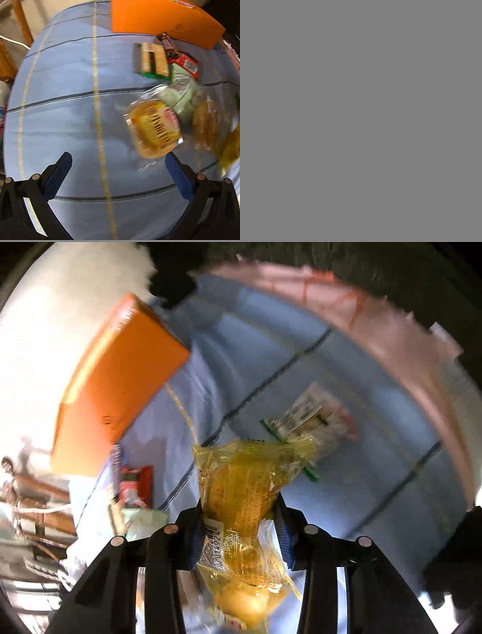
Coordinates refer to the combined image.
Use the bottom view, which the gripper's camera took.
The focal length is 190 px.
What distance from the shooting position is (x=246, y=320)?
10.26 inches

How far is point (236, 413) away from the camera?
227 millimetres

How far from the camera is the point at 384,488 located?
0.481 feet

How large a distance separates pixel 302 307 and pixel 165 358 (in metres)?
0.237

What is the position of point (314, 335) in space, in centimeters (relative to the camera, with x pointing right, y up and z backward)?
(10.3, 15.7, -21.1)

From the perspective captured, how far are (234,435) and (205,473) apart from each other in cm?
12.6

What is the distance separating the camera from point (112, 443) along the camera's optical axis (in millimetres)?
293

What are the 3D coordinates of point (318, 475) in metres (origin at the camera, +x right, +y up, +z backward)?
(0.078, -0.030, -0.176)

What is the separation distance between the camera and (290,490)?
184 millimetres

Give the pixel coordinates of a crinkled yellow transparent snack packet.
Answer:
[241,492]

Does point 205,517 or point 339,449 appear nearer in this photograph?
point 205,517

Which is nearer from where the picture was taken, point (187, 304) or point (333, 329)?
point (333, 329)

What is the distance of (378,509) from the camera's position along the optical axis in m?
0.143

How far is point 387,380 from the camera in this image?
0.162 m

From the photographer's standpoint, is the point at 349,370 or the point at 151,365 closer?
the point at 349,370

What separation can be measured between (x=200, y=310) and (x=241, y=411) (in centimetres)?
28.2

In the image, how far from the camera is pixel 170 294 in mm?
314

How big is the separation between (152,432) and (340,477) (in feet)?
0.889
